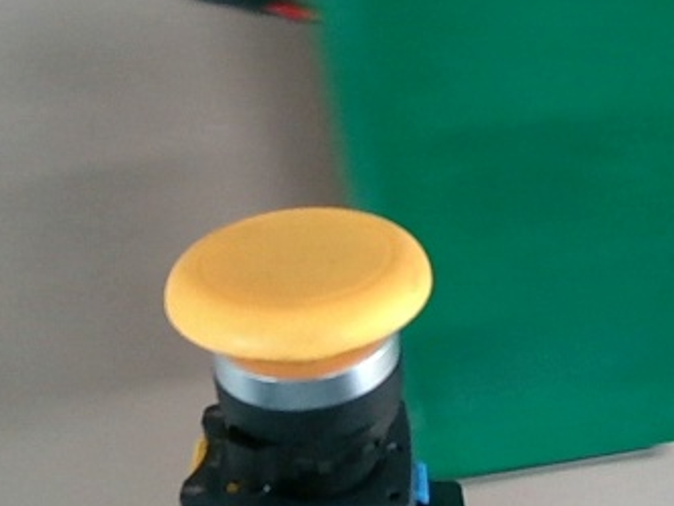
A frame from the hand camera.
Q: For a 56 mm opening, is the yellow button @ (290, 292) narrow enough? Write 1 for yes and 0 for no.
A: 1
